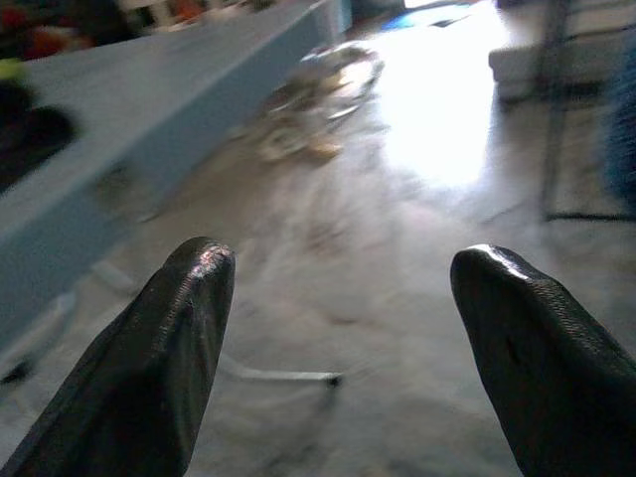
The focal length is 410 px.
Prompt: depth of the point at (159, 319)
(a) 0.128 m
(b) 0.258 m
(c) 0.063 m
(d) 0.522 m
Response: c

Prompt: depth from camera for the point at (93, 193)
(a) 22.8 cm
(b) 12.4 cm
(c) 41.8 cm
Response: a

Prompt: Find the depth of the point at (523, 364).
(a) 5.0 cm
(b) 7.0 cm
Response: b

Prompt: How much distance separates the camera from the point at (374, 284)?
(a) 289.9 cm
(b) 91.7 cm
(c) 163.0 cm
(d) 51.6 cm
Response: b

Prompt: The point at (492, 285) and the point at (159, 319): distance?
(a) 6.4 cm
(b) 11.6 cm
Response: a

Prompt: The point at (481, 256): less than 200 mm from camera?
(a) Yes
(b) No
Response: a

